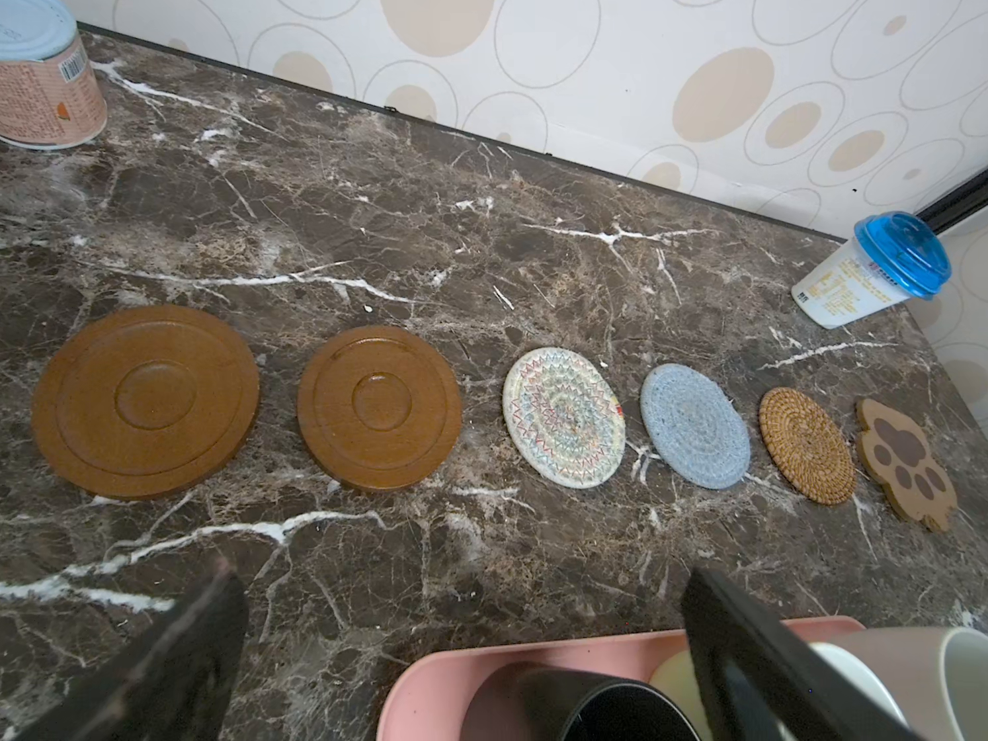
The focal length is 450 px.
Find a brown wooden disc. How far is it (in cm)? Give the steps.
Pixel: (147, 392)
Edges: (105, 317), (185, 486)
Size in the image = √((185 − 105)² + (486 − 317)²) = 187 px
Actual size ≈ 10.9 cm
Depth = focal length × actual size ÷ size in the image = 450 × 10.9 ÷ 187 = 26.2 cm
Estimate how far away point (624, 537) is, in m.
0.321
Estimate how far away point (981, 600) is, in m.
0.409
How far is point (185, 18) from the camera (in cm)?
40.3
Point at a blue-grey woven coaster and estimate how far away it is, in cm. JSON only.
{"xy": [698, 433], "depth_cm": 38.1}
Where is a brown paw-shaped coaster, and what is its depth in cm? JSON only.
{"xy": [892, 447], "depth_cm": 45.9}
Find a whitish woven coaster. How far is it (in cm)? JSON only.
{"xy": [566, 422], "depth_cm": 34.2}
